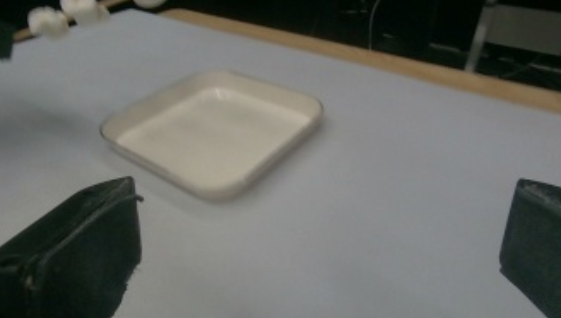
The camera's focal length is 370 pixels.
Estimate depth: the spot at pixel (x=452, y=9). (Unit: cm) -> 161.1 cm
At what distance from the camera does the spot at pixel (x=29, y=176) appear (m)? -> 0.286 m
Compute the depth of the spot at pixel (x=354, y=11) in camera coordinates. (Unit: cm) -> 181.6 cm
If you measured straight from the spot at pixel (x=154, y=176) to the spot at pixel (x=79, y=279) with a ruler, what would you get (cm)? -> 22.6 cm
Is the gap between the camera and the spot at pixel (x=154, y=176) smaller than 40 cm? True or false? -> true
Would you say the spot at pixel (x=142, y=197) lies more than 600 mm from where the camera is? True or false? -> false
